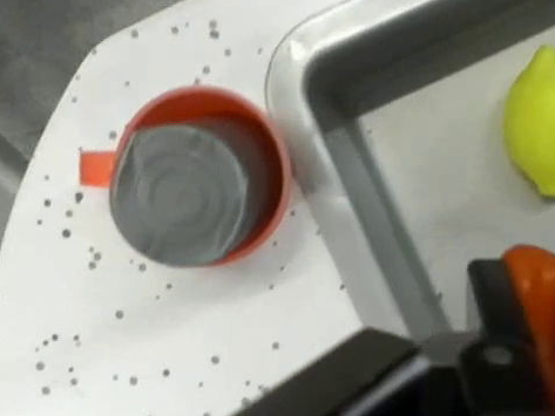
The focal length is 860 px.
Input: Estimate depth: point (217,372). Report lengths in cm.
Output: roughly 33 cm
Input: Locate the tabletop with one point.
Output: (129,375)
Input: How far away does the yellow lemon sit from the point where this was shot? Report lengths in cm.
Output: roughly 32 cm
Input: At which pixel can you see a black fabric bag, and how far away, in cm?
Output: no black fabric bag in this image
